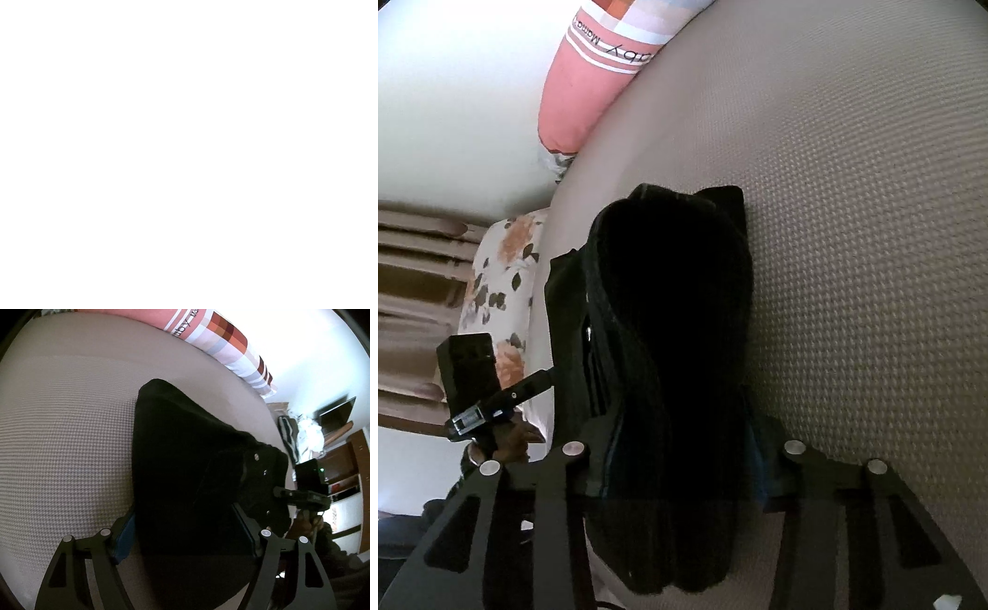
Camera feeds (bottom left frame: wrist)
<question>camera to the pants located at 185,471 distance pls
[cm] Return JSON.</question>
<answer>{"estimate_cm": 12.9}</answer>
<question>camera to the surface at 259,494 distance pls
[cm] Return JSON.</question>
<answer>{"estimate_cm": 18.7}</answer>
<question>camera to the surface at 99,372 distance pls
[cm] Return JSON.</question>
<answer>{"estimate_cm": 13.0}</answer>
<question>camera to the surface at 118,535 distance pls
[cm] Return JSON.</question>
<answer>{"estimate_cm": 7.1}</answer>
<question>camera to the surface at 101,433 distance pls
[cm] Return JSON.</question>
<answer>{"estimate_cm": 11.8}</answer>
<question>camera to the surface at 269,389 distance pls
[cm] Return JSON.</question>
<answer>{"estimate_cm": 56.1}</answer>
